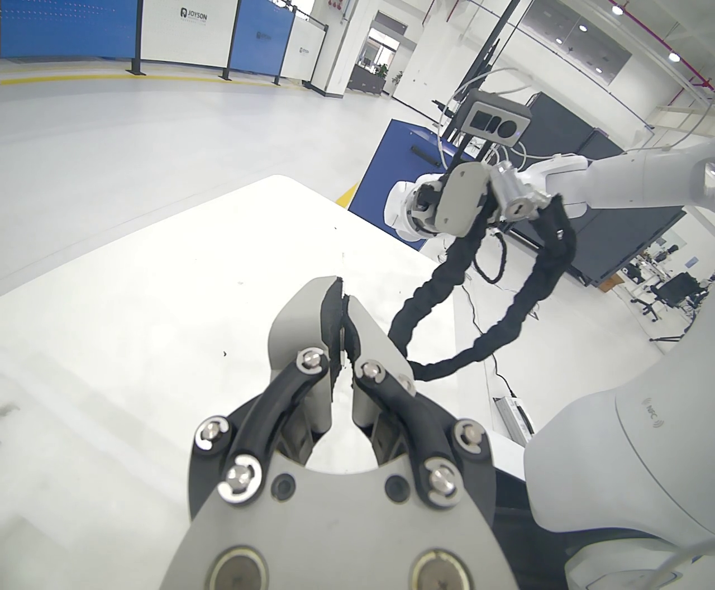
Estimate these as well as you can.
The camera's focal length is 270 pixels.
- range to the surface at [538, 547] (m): 0.47
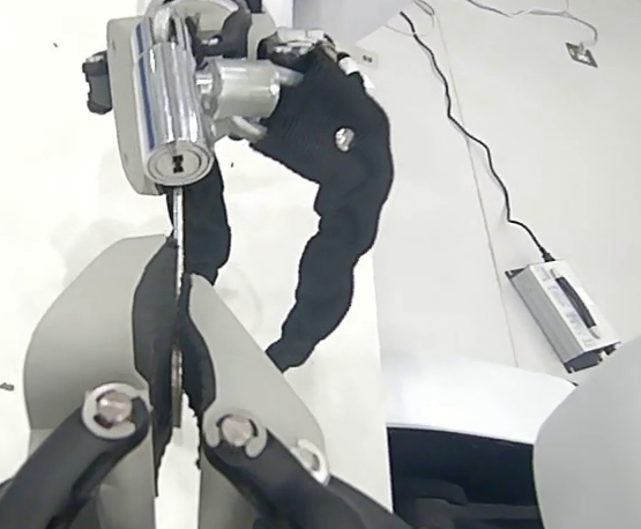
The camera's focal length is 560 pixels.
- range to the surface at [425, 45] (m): 2.17
